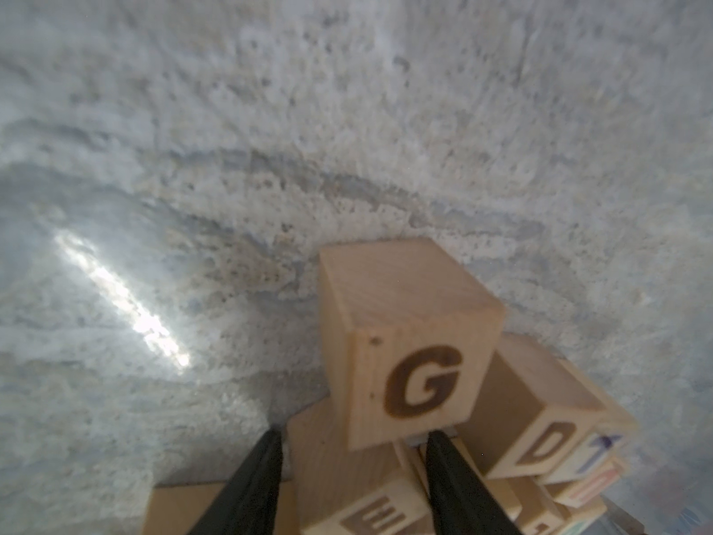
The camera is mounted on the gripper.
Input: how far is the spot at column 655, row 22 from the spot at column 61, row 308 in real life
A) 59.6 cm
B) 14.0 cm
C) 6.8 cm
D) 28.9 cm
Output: B) 14.0 cm
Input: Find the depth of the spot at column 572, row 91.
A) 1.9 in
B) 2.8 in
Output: B) 2.8 in
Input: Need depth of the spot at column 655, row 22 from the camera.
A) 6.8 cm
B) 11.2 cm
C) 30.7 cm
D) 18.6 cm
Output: A) 6.8 cm
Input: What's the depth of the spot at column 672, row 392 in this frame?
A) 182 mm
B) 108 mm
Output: A) 182 mm
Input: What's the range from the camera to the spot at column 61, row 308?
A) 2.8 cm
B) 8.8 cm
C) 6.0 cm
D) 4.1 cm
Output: C) 6.0 cm
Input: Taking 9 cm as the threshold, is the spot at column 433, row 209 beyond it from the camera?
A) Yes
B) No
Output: B) No
